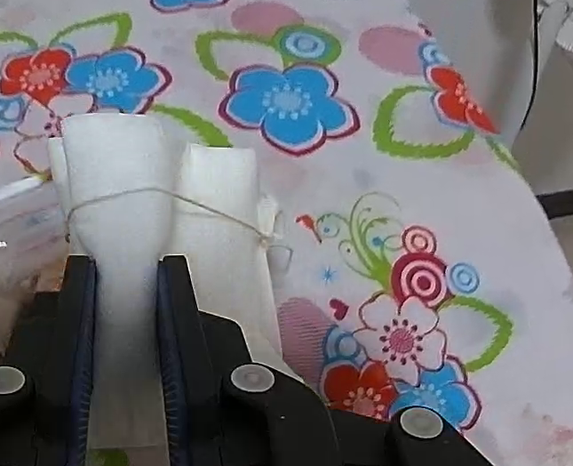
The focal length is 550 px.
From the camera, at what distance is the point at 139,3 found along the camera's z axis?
0.388 meters

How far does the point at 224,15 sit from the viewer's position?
0.379 meters

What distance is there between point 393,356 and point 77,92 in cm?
24.0

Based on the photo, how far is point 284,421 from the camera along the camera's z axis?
0.254ft

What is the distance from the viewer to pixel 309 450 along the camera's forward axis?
0.237 ft

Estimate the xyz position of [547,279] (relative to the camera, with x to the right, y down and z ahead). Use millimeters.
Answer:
(131, 27, 249)

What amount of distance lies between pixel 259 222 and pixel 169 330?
0.073 meters

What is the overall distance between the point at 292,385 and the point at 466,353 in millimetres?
159

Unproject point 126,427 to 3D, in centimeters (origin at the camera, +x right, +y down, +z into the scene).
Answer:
(-3.5, 4.7, 12.0)

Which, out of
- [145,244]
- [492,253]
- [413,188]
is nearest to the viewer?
[145,244]

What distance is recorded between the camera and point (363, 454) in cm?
7.9

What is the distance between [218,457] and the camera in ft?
0.244

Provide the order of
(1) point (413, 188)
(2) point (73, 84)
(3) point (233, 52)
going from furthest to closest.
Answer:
(3) point (233, 52) → (2) point (73, 84) → (1) point (413, 188)

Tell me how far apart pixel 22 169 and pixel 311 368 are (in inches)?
7.21

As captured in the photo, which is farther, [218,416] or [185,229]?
[185,229]

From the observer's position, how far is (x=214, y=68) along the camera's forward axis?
1.097ft

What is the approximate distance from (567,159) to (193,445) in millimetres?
1215

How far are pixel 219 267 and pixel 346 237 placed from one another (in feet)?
0.394

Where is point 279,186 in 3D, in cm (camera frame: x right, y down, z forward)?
(-0.4, -2.3, 27.4)

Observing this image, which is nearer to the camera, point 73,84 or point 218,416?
point 218,416

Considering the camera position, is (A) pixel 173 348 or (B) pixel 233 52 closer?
(A) pixel 173 348

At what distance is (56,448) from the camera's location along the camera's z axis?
0.070 metres

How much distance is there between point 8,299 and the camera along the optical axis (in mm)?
192
